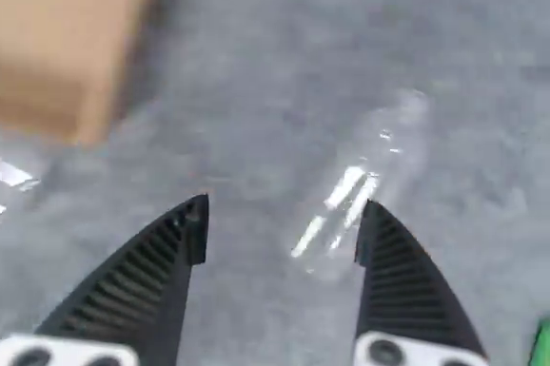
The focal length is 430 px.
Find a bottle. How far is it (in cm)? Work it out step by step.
Location: (377, 165)
Opposite edges: (305, 269), (424, 96)
Apparent size = sqrt((424 - 305)**2 + (269 - 96)**2) = 210 px
True size ~ 12.5 cm
Distance = focal length * true size / apparent size = 430 * 12.5 / 210 = 25.6 cm
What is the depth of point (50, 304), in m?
0.243
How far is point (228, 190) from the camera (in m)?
0.246
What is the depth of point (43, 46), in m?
0.229
